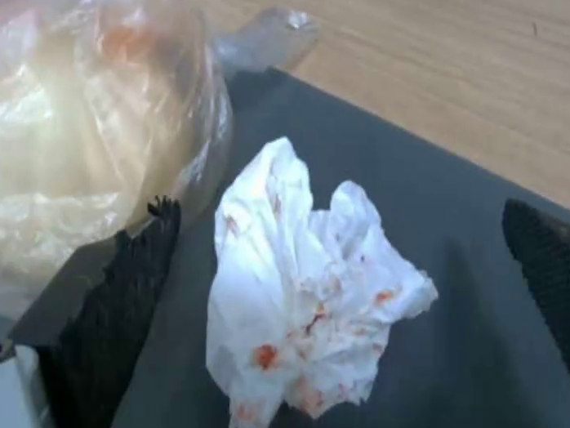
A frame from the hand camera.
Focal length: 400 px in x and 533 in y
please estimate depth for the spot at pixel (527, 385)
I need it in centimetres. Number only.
10.6
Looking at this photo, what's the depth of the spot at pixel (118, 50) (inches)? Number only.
4.1
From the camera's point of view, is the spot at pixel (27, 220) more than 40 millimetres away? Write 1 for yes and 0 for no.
1
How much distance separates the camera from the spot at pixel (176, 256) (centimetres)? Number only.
12.9
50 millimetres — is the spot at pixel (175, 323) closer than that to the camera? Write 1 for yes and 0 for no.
0
